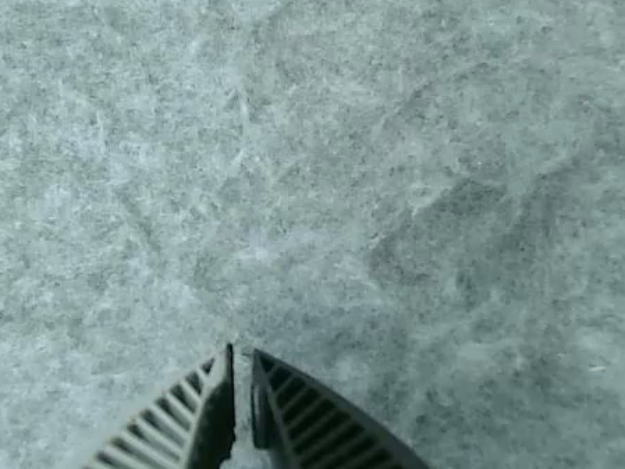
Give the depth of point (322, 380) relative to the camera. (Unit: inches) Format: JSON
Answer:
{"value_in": 5.8}
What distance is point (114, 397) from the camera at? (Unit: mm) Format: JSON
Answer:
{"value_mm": 149}
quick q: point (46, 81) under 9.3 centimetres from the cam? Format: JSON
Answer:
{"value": false}
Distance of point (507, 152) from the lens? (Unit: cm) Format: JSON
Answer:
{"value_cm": 16.9}
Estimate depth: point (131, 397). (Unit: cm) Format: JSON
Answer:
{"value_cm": 14.9}
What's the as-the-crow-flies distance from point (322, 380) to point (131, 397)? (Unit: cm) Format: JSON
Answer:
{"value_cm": 4.6}
